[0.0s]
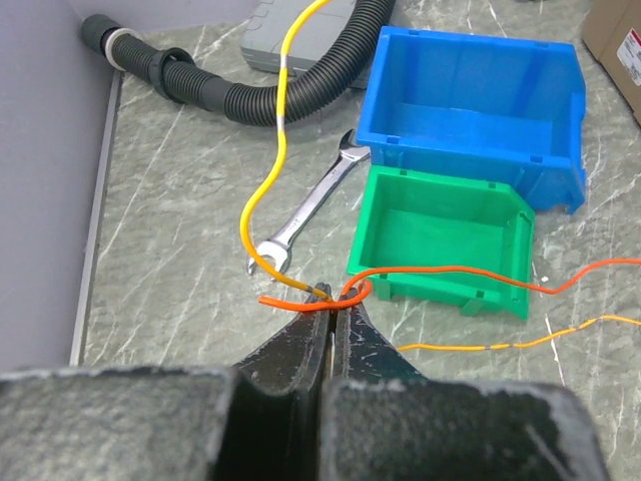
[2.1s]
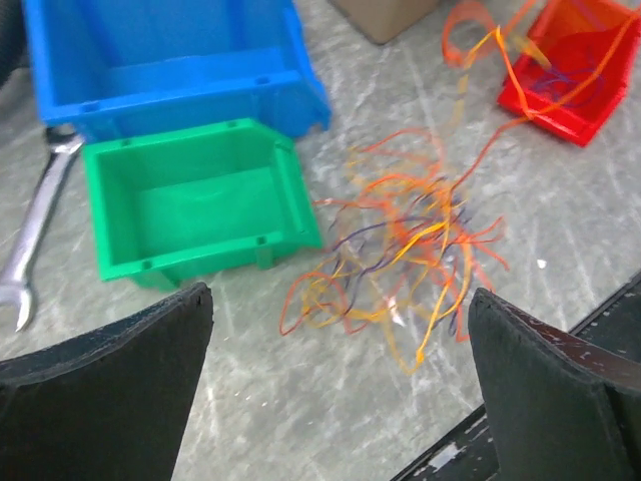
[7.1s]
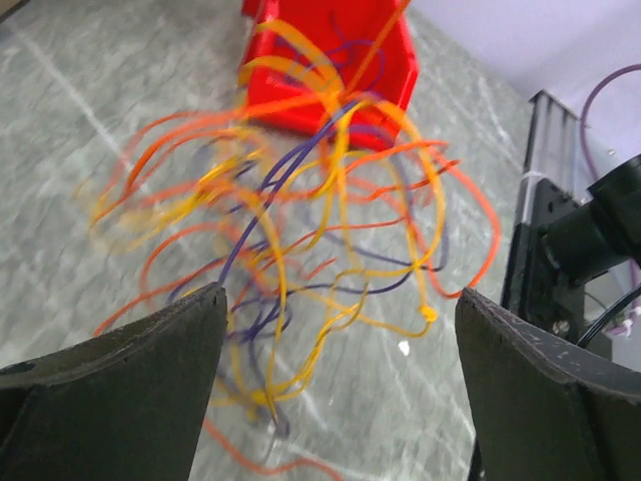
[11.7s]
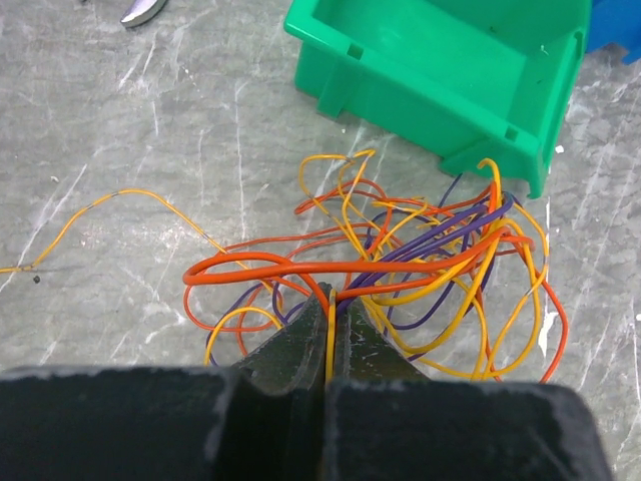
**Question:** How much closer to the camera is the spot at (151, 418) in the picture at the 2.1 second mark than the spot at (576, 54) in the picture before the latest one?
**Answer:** 42.9 cm.

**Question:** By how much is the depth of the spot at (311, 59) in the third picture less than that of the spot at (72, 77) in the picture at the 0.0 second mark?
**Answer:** 20.8 cm.

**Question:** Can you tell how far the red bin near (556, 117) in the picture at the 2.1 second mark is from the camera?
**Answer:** 48.0 cm.

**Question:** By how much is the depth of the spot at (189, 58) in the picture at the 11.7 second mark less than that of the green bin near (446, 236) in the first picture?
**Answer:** 21.3 cm.

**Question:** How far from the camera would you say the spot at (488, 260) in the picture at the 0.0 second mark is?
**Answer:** 46.6 cm.

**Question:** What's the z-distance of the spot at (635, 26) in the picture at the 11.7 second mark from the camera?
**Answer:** 26.9 cm.

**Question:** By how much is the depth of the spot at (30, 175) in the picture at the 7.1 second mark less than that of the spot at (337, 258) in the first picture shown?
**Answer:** 24.3 cm.

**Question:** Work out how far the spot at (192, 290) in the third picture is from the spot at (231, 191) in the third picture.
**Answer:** 7.6 cm.

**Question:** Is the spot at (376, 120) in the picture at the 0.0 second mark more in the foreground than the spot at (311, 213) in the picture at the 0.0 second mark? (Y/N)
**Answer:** Y.

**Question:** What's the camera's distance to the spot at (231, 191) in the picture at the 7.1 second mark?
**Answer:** 30.1 cm.

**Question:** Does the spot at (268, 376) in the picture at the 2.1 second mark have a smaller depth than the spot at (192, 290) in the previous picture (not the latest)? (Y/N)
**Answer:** N.

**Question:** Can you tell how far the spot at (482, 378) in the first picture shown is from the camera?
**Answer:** 42.3 cm.

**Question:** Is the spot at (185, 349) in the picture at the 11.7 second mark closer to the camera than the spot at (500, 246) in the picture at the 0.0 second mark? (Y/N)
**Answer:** Y.

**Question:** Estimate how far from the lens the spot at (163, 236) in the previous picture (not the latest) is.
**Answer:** 26.7 cm.

